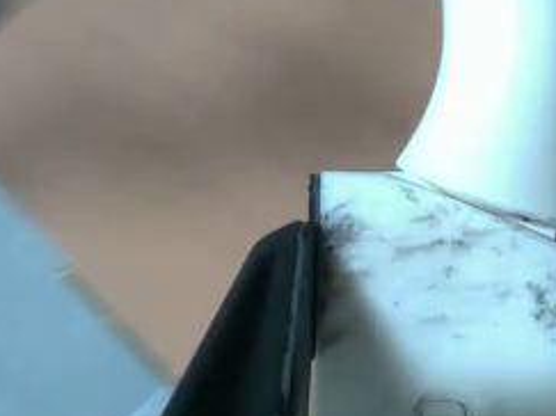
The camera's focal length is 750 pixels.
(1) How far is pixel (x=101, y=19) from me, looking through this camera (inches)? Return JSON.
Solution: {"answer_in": 35.7}
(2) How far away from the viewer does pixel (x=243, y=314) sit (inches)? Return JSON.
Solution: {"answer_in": 4.4}
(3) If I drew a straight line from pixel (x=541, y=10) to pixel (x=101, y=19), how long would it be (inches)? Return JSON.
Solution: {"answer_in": 32.7}
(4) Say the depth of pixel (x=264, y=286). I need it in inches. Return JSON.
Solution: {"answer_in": 4.6}
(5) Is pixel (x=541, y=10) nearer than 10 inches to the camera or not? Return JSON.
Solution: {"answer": true}
